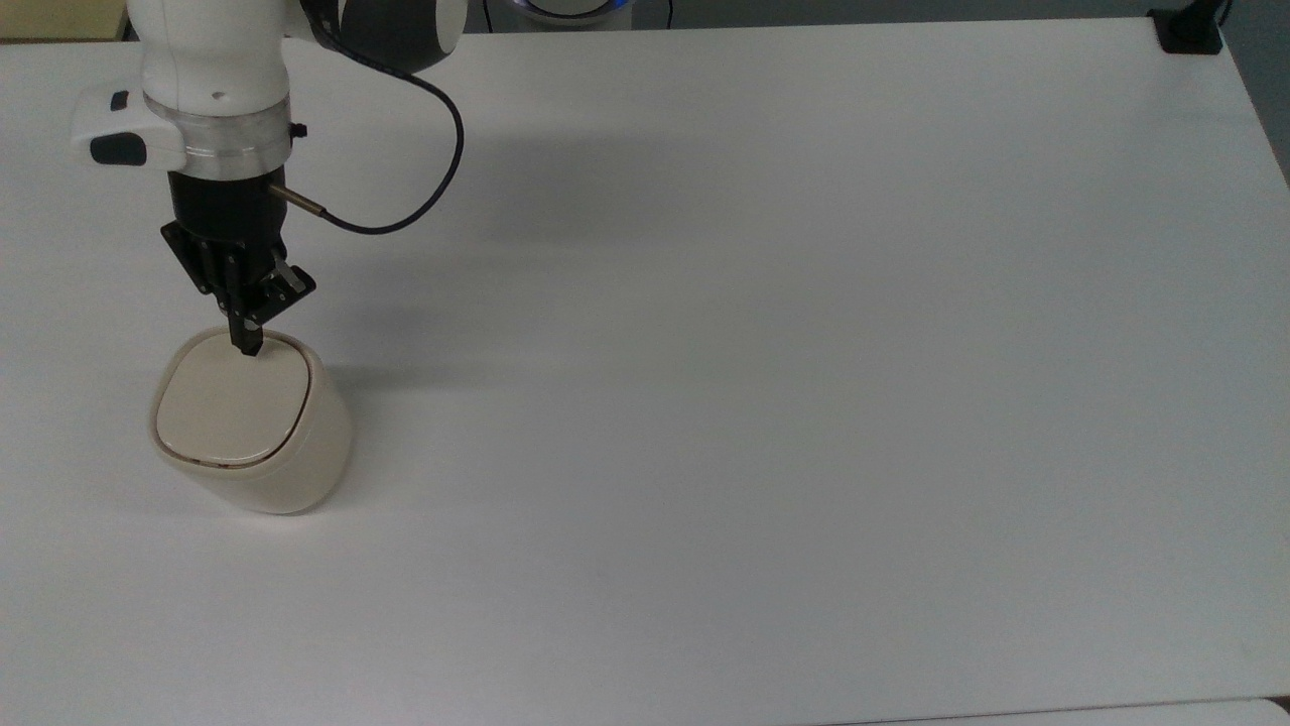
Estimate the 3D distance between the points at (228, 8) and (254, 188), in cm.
12.7
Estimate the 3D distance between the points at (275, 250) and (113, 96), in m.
0.138
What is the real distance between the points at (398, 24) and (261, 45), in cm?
8.3
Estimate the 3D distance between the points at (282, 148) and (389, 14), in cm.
11.5
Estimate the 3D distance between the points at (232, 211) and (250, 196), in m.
0.016
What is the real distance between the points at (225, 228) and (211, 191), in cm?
3.0
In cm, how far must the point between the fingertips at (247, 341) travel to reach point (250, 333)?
2.5
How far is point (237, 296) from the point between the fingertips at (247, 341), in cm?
7.0
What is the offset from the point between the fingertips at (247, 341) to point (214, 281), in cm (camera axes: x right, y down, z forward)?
0.0, -4.3, -5.7
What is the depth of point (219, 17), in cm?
50.7
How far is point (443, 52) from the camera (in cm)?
61.0
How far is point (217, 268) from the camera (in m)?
0.665
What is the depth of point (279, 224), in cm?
63.8
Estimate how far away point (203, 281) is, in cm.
68.9
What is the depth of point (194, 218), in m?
0.605
